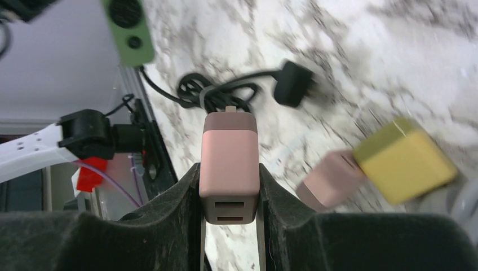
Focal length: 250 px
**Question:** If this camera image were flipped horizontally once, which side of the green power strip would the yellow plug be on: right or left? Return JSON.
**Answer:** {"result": "left"}

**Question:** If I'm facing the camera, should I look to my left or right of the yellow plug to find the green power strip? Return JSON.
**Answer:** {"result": "right"}

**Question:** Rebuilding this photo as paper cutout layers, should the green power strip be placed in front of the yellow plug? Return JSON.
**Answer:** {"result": "no"}

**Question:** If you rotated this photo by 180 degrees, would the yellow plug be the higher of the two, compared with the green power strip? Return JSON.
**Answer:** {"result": "yes"}

